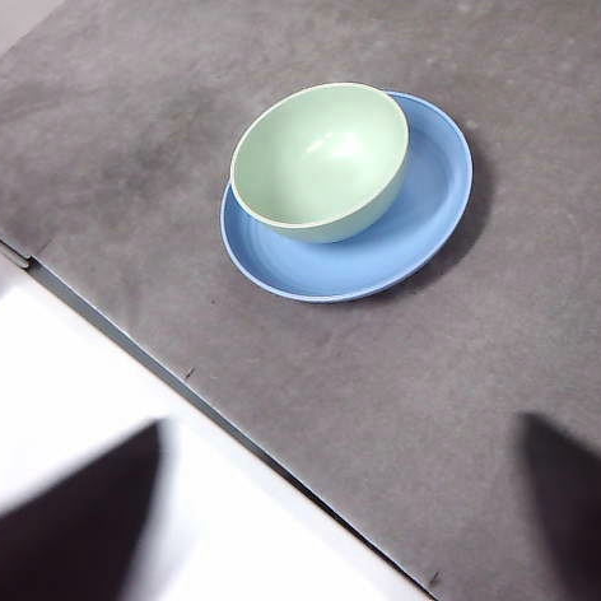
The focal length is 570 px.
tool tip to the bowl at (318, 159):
37.2 cm
